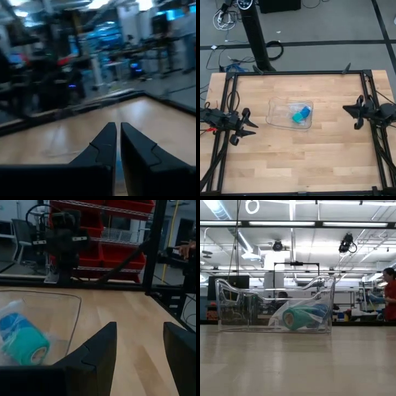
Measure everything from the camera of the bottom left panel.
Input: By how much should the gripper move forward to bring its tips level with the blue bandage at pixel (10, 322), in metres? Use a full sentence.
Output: Along the tool axis, the blue bandage at pixel (10, 322) sits beyond the tool tip by 0.190 metres.
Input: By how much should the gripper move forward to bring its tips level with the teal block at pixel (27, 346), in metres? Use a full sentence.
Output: Along the tool axis, the teal block at pixel (27, 346) sits beyond the tool tip by 0.153 metres.
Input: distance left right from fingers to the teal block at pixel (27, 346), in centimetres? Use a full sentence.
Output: Taken left-right from the claw, the teal block at pixel (27, 346) is located 17.4 centimetres left.
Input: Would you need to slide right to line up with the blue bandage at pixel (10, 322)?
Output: no
